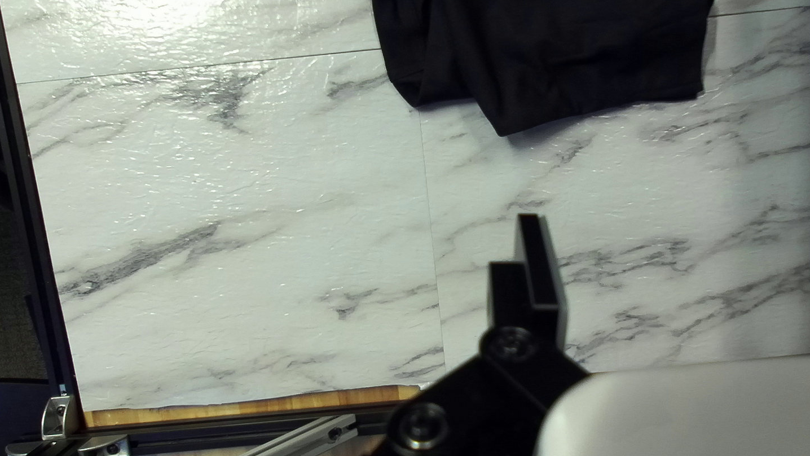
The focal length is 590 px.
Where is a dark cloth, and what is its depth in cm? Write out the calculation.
Pixel: (542, 11)
Edges: (377, 27), (705, 27)
Span in pixels = 705 - 377 = 328 px
Actual span: about 24.7 cm
Distance from the camera = focal length * actual span / span in pixels = 590 * 24.7 / 328 = 44.4 cm
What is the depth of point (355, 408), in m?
0.500
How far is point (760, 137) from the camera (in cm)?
46.7
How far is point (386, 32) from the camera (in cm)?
44.4
